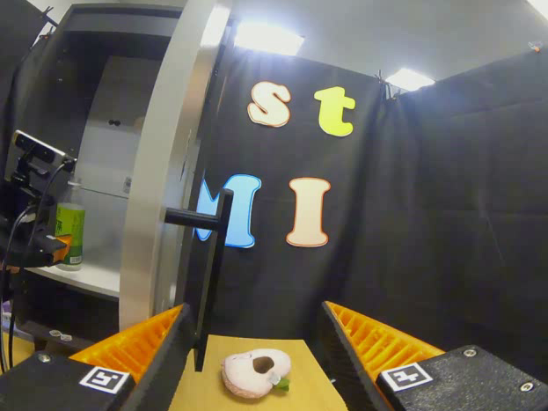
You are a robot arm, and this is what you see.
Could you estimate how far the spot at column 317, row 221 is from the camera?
About 97.8 cm.

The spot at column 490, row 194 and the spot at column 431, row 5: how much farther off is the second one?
About 77.1 cm.

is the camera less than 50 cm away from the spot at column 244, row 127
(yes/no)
No.

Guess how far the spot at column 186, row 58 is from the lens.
About 10.8 cm.

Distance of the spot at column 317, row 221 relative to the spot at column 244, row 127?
About 48.5 cm.

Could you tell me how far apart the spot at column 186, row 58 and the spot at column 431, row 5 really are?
About 251.1 cm.

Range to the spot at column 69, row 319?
About 47.5 cm.

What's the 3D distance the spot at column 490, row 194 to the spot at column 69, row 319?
About 115.9 cm.

